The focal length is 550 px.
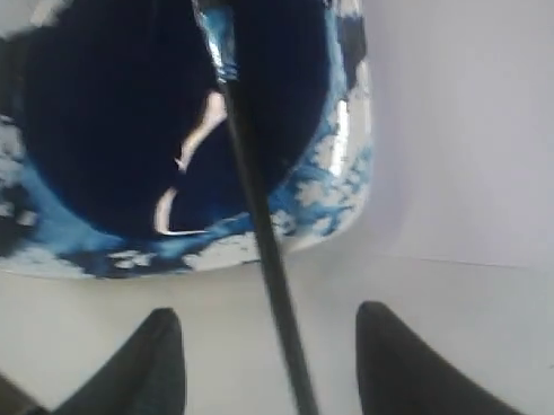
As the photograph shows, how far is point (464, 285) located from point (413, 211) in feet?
0.143

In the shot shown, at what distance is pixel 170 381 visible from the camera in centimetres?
9.3

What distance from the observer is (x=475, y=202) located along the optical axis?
282 mm

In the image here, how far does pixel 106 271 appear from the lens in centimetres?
30.3

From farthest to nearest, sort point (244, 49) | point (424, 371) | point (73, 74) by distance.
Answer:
point (73, 74) → point (244, 49) → point (424, 371)

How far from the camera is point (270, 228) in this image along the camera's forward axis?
28.9 centimetres

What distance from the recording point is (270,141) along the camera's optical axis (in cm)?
30.6

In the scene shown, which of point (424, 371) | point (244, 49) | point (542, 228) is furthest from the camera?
point (244, 49)

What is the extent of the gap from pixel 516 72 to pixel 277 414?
8.32 inches

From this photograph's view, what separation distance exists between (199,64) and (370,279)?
0.521 feet

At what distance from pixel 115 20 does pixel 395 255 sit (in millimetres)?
225

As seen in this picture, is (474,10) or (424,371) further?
(474,10)

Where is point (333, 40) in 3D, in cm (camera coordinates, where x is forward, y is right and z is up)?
(30.3, 3.1, 9.1)

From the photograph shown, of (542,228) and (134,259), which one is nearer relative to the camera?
(542,228)

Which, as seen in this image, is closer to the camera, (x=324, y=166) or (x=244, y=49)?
(x=324, y=166)

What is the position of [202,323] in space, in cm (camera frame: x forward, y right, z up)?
(30.1, -4.0, -6.3)

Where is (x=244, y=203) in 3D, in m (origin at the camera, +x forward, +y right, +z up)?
(0.303, -0.018, 0.002)

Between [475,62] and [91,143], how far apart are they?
22.2 cm

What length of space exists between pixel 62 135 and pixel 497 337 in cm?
26.7

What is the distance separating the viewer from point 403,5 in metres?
0.311

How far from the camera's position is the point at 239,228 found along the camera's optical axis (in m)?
0.300

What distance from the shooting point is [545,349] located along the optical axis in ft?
0.854

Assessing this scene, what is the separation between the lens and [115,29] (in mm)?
347
